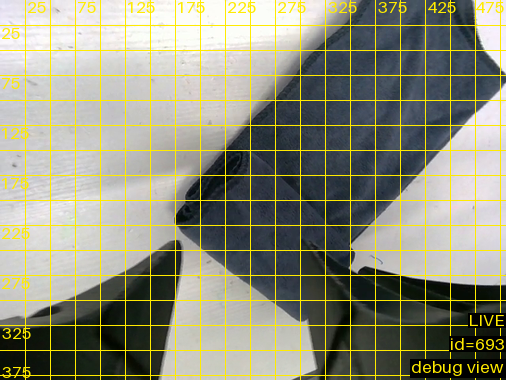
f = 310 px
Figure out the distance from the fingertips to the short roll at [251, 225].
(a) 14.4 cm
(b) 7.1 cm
b
